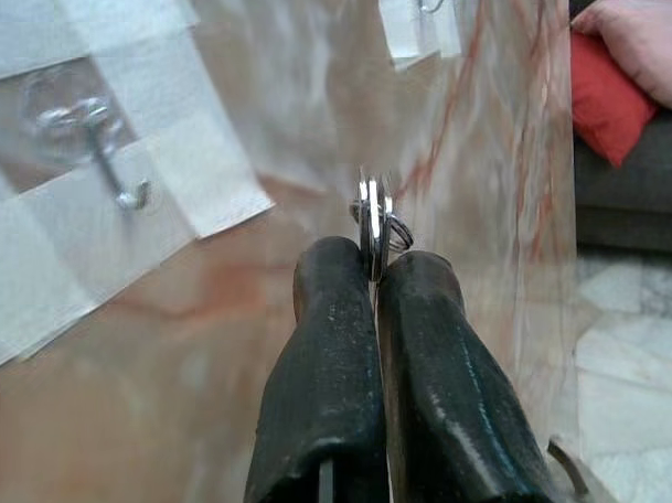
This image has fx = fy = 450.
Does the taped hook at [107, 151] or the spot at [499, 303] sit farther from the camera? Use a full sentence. In terms of distance to the camera, between the taped hook at [107, 151] and the spot at [499, 303] the larger belongs to the spot at [499, 303].
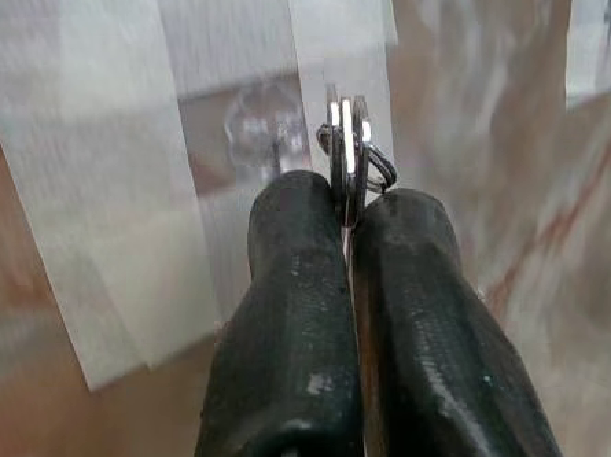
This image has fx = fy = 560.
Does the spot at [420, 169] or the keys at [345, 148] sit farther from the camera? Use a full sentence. In terms of distance to the camera, between the spot at [420, 169] and the keys at [345, 148] the larger belongs to the spot at [420, 169].
